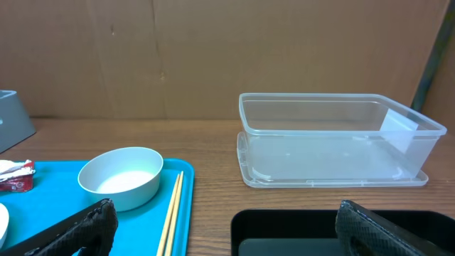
[request] Quick one: is the black tray at (271, 232) right or left of the gripper in the frame?
[reply] Right.
[request] Left or right: which way does the black tray at (271, 232) travel to reach the white bowl at (119, 177) in this shot?
[reply] Left.
[request] Compared to the black tray at (271, 232), which way vertically is the white bowl at (119, 177) in the image, down or up?
[reply] Up.
